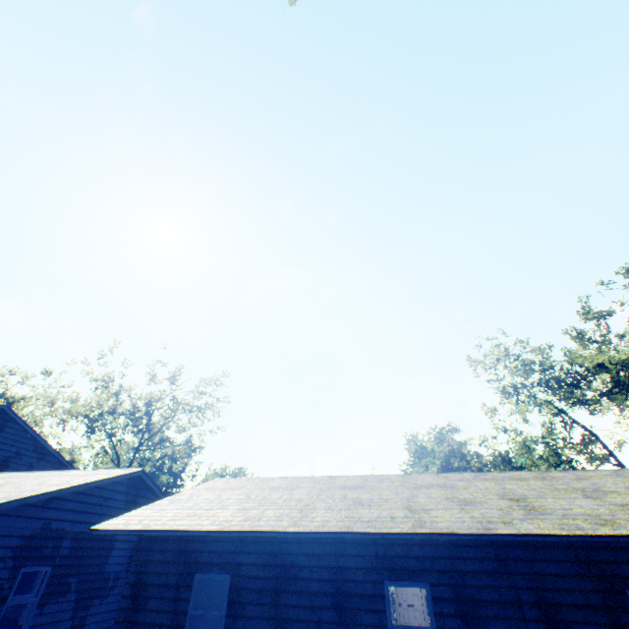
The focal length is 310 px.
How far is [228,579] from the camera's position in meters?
8.26

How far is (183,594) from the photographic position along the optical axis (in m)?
8.30

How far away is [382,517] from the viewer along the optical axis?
7969mm

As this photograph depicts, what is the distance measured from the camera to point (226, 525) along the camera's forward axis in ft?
26.5

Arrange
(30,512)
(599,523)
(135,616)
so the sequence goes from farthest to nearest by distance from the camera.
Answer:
(30,512) > (135,616) > (599,523)

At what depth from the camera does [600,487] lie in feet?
30.9

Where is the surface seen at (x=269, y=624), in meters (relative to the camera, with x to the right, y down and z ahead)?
(-1.08, 7.46, 7.56)

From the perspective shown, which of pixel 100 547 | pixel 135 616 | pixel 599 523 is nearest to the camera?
pixel 599 523

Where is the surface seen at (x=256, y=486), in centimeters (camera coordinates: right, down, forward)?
(-232, 683, 1245)

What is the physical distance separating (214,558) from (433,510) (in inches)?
239

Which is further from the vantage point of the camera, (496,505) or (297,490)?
(297,490)

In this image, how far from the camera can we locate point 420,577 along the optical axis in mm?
7453

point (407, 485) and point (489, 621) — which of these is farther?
point (407, 485)

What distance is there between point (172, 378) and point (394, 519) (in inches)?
1327

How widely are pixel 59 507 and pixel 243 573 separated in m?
6.92

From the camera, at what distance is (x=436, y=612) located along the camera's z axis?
705cm

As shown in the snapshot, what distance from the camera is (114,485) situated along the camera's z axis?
1255 centimetres

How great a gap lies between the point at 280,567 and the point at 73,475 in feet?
32.4

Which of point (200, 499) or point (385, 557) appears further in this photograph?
point (200, 499)

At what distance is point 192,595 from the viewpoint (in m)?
8.23

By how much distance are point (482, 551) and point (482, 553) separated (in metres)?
0.04

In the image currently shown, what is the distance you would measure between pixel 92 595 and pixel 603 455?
113 feet

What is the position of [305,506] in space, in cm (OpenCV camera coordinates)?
(-28, 570, 934)
